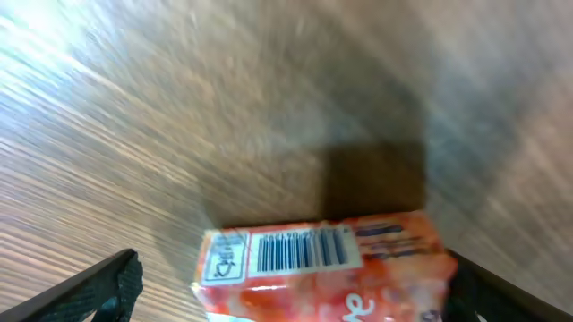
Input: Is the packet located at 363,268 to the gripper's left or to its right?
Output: right
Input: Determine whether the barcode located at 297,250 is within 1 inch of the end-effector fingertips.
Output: yes
